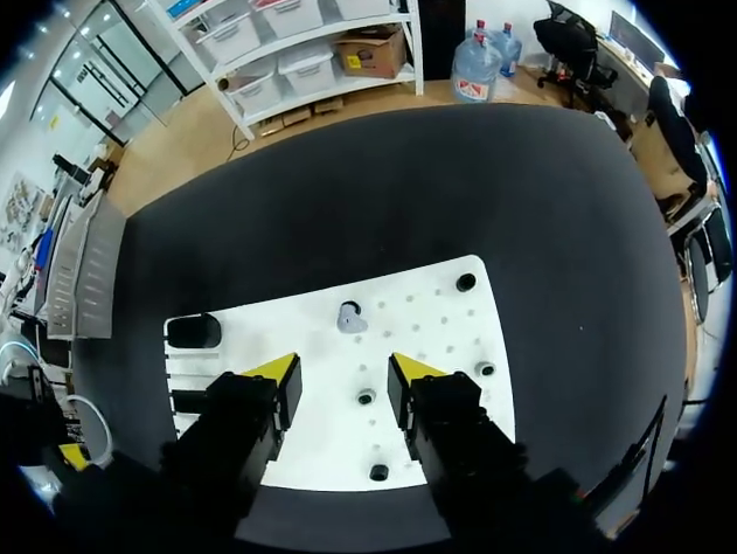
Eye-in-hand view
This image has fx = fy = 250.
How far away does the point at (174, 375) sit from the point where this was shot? approx. 6.7 in
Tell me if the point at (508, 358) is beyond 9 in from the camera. no
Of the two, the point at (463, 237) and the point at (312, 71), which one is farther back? the point at (312, 71)
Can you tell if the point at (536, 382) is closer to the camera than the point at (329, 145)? yes
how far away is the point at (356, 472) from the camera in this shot approx. 5.3 in
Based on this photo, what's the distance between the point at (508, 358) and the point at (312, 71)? approx. 57.9 in
